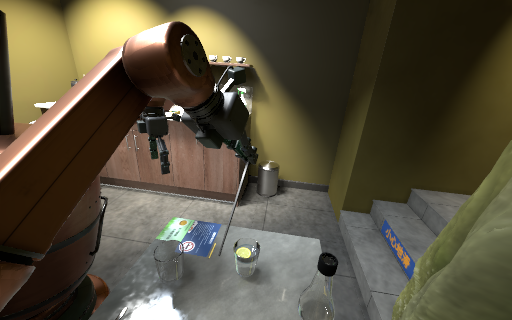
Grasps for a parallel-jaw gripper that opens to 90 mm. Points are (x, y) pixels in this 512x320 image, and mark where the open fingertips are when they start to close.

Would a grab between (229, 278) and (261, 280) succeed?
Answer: No

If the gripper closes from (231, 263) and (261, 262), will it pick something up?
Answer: Yes

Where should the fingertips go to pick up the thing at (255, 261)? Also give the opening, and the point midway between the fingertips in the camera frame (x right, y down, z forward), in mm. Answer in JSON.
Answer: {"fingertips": [[231, 263], [261, 264]], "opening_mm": 85, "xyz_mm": [-27, 302, 606]}

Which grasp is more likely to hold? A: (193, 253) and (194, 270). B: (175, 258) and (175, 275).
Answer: B

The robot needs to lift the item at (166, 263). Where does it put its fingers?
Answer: [[153, 265], [185, 264]]

